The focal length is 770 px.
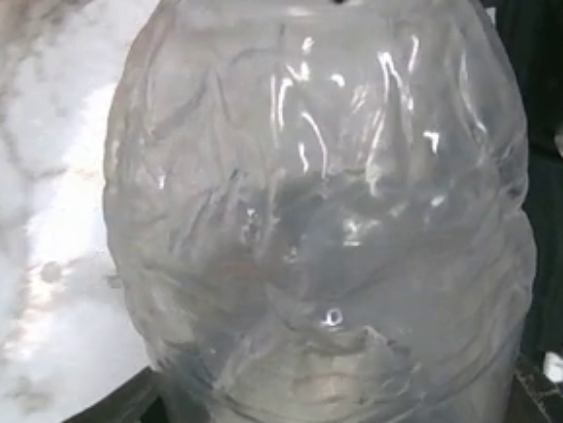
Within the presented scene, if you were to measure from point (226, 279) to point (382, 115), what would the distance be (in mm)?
22

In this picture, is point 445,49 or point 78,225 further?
point 78,225

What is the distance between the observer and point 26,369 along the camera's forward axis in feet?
1.04

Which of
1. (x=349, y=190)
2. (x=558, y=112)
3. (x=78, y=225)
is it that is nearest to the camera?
(x=349, y=190)

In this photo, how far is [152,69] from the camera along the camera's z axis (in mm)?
80

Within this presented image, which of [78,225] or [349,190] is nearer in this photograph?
[349,190]

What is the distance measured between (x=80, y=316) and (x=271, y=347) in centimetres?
26.5

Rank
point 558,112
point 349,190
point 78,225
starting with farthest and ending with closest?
point 558,112 → point 78,225 → point 349,190

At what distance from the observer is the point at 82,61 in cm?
37.2

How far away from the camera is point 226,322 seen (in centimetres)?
8.0

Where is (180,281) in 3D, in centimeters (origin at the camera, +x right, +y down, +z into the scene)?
(-1.1, 0.8, 8.2)

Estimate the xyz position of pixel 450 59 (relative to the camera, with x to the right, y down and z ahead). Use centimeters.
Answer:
(1.7, -1.5, 7.6)

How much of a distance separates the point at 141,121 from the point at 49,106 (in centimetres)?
29.6

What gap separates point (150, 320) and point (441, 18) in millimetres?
45

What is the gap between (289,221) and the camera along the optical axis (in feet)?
0.24

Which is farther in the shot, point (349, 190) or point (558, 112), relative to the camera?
point (558, 112)

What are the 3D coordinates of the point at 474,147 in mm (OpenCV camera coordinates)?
(20, -7, 77)

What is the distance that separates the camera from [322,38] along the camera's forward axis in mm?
71

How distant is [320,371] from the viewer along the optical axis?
0.08 metres

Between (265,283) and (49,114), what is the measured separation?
0.997ft

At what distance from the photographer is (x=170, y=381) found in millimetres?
92

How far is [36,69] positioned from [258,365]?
314 mm

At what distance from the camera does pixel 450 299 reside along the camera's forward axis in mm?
80
